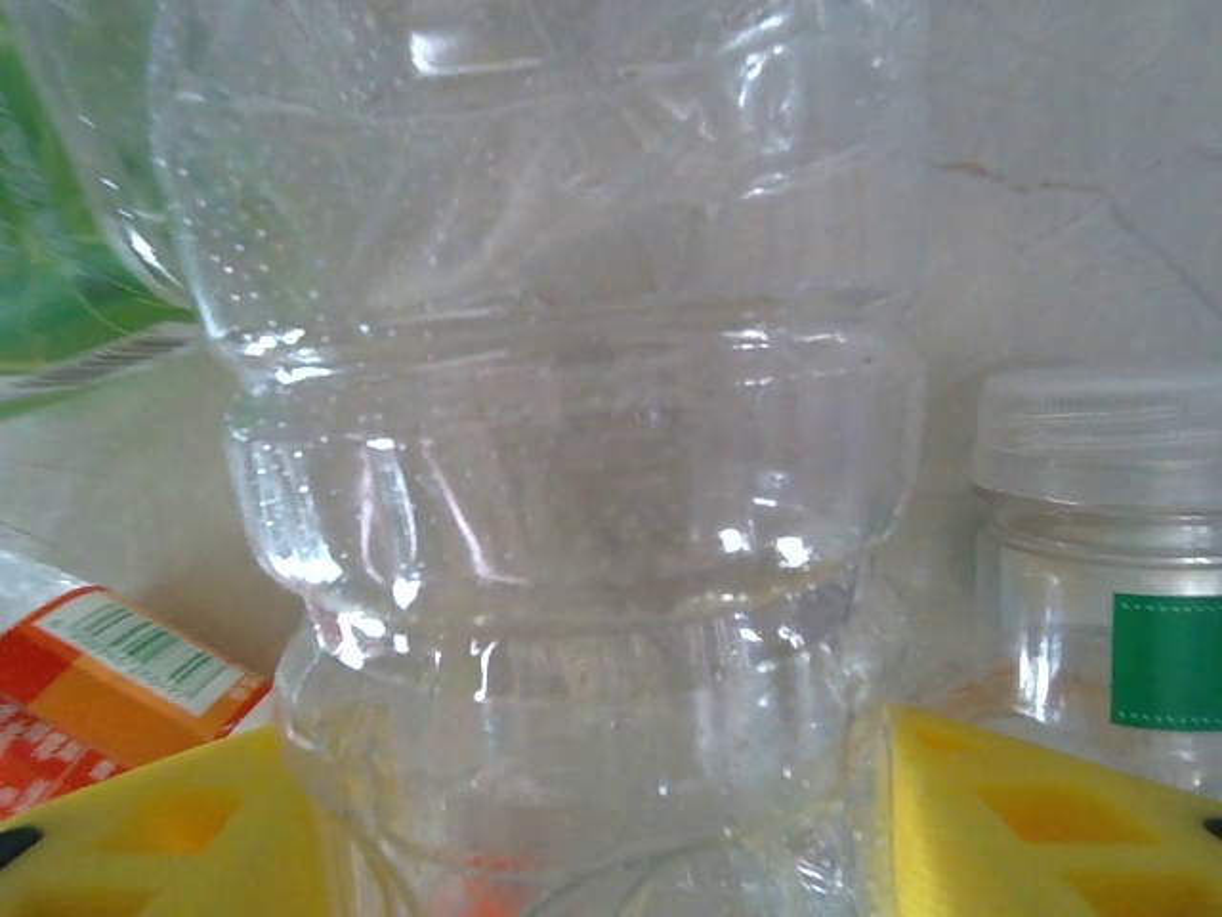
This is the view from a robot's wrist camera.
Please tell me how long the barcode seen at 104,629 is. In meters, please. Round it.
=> 0.03 meters.
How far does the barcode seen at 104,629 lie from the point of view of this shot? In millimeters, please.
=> 135 millimeters.
